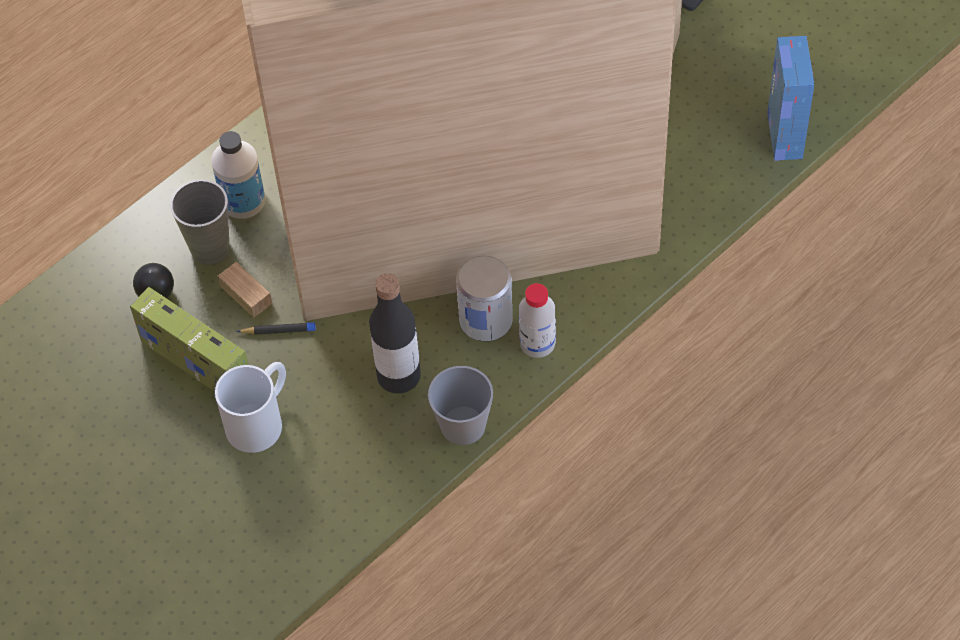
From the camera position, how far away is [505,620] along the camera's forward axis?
12.160 ft

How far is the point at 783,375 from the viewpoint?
155.16 inches

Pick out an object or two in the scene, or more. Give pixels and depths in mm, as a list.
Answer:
- bottle (238, 175): 3032 mm
- cup (203, 219): 3079 mm

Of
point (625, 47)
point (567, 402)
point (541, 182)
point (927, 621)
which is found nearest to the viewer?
point (625, 47)

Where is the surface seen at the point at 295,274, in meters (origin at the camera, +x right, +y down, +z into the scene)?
(-0.248, -0.061, 2.929)

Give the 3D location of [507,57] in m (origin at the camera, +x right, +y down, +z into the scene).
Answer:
(0.033, -0.316, 2.625)

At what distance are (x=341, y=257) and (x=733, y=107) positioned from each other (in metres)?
0.67

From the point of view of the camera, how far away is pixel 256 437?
2885mm

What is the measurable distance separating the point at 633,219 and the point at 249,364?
0.56m

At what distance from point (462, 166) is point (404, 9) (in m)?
0.33

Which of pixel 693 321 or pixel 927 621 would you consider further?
pixel 693 321

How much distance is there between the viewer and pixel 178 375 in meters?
2.98

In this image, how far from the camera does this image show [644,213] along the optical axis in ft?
9.75

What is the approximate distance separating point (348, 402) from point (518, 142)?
0.45 metres

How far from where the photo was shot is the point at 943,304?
4.01 m

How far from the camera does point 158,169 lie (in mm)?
4229

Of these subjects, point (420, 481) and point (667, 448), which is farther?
point (667, 448)

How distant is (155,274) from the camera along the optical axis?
3.01m
